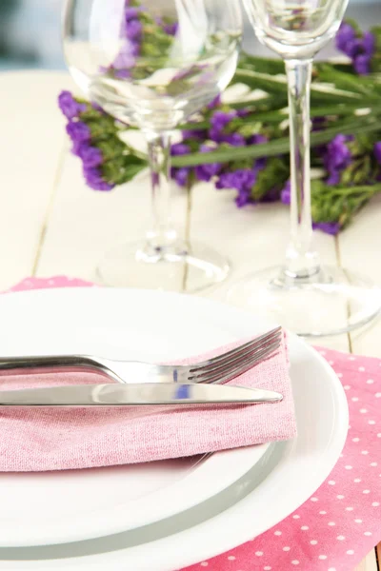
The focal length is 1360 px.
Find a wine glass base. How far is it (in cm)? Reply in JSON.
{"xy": [163, 267], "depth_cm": 67.1}
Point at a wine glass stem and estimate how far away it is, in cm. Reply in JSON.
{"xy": [299, 172], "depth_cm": 61.6}
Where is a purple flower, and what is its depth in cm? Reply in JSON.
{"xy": [356, 48], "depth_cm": 75.3}
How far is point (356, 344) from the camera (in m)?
0.593
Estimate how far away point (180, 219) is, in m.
0.731
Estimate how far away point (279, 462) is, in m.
0.449
